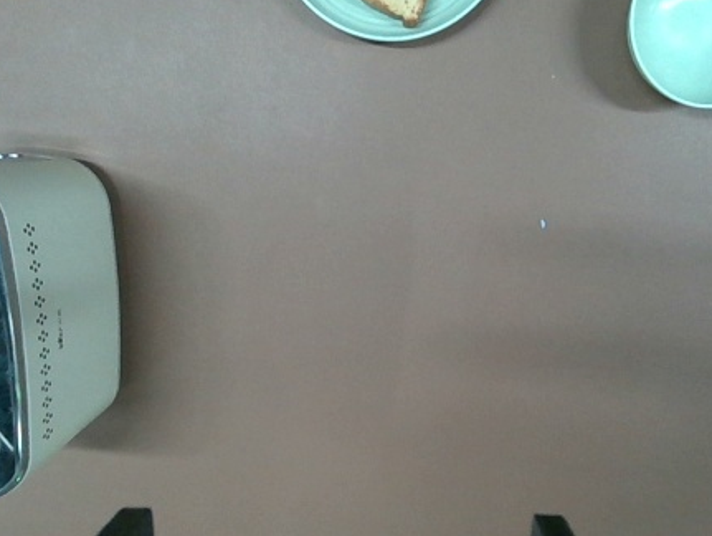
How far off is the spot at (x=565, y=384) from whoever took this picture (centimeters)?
around 59.8 centimeters

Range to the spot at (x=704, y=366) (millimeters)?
around 582 millimeters

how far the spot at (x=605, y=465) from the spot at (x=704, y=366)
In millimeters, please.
around 134 millimeters

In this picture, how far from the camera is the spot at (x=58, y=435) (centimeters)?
around 51.5 centimeters

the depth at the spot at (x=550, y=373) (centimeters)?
around 59.7 centimeters

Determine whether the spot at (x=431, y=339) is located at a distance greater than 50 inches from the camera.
no

